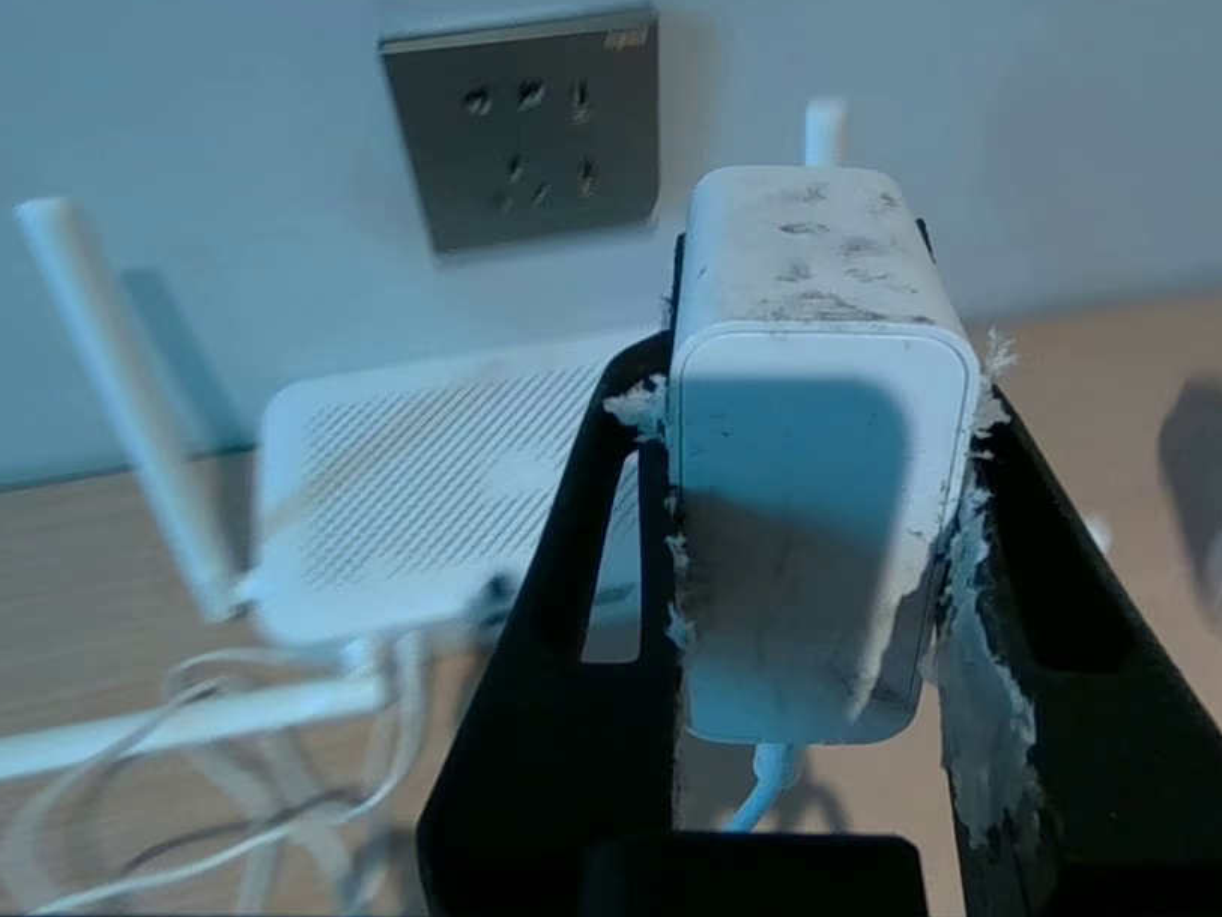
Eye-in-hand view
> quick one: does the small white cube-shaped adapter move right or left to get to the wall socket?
Left.
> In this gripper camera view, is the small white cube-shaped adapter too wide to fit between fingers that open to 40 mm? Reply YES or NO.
NO.
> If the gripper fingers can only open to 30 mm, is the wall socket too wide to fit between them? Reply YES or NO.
YES.
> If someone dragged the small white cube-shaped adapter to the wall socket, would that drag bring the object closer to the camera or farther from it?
Farther.
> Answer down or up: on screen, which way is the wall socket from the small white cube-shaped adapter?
Up.
